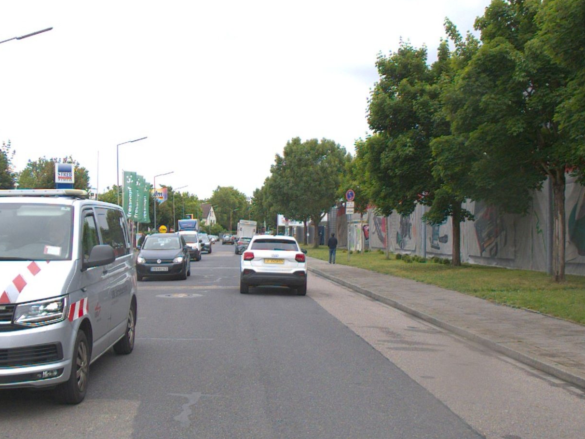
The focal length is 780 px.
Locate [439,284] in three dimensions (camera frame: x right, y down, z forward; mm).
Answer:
(4311, 1827, 23271)

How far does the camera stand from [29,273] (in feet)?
22.3

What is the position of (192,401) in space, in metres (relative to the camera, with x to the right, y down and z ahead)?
(-0.94, 1.63, 7.24)

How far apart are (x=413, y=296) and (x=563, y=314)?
17.5ft

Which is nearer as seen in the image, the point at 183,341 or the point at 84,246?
the point at 84,246

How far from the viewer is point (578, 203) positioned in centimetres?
2623

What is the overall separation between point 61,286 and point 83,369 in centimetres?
77

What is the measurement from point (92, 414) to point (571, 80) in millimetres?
12338

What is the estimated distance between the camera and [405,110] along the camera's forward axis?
100 feet

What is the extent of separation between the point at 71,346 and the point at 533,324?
30.5ft

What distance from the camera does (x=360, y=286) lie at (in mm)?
24184

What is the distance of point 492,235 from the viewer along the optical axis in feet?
113

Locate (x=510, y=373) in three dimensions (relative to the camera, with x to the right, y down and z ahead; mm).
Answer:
(2655, 1784, 9642)

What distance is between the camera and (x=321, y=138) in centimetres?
7830

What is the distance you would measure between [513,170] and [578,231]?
3.97 meters

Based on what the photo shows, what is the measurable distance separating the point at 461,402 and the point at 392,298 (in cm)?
1179

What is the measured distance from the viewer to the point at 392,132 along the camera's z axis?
104ft

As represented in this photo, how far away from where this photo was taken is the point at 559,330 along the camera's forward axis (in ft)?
43.1

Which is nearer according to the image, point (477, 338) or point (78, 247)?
point (78, 247)

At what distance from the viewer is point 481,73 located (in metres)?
24.3

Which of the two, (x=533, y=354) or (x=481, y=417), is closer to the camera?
(x=481, y=417)

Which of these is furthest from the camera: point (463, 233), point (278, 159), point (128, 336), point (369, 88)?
point (278, 159)

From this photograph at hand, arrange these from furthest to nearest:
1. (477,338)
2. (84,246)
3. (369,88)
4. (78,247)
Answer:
(369,88) → (477,338) → (78,247) → (84,246)
